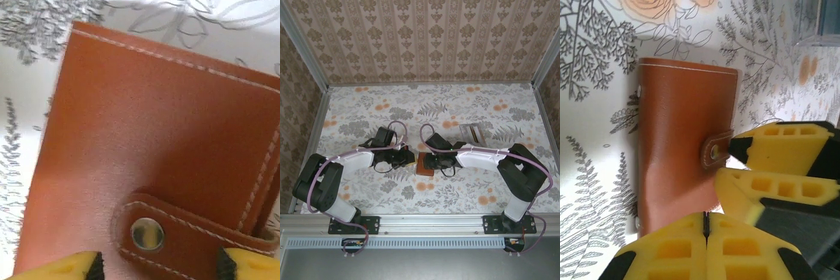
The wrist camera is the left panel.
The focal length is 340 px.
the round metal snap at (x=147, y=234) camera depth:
9.7 cm
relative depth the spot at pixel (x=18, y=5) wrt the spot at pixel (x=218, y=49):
2.7 cm
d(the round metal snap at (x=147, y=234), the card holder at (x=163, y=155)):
2.3 cm
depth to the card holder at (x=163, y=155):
9.5 cm
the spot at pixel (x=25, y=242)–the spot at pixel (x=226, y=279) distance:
7.4 cm
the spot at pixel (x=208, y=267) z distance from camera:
9.4 cm
